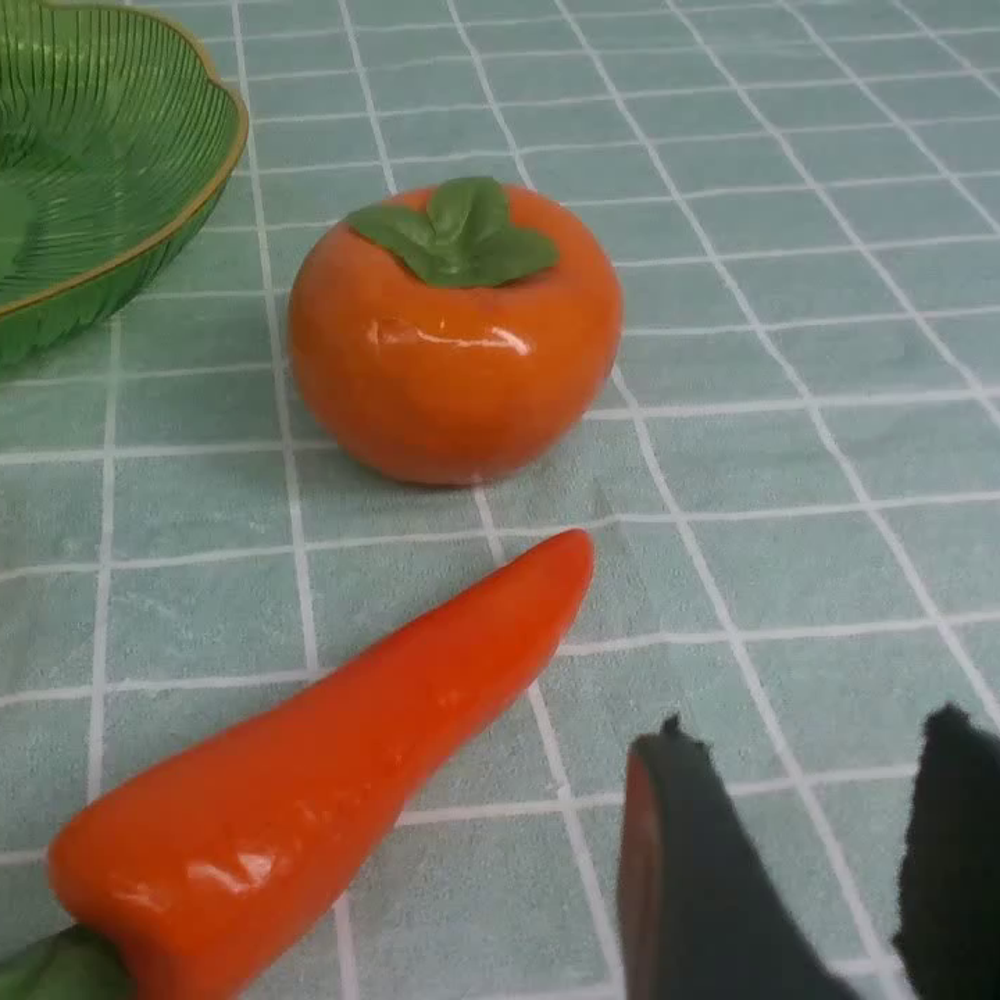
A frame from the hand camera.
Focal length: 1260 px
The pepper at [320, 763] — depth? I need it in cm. 23.1cm
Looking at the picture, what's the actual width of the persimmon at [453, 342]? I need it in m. 0.084m
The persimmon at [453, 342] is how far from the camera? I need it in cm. 28.6cm
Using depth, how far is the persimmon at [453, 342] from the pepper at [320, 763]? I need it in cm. 10.6cm
